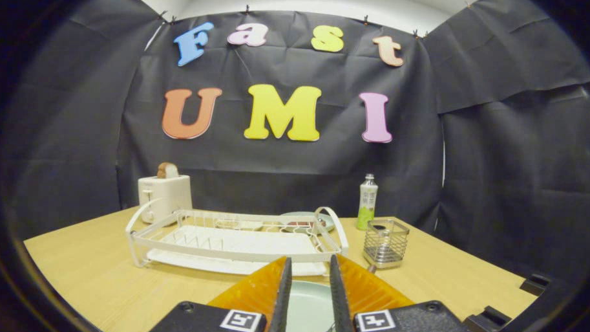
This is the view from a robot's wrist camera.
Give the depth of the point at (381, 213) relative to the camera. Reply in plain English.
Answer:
Close to 92.6 cm.
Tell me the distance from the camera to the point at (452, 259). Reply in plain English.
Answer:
34.3 cm.
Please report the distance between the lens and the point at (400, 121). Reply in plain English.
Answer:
95.3 cm.
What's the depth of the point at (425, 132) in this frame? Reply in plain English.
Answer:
The camera is 94.1 cm from the point at (425, 132).
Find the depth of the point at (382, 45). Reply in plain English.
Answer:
Roughly 98.3 cm from the viewpoint.
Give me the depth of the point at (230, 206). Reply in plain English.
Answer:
It's 90.2 cm away.
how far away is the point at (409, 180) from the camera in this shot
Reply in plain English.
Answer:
Approximately 92.8 cm.
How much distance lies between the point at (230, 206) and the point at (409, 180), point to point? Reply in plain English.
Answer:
Around 87.7 cm, point to point.
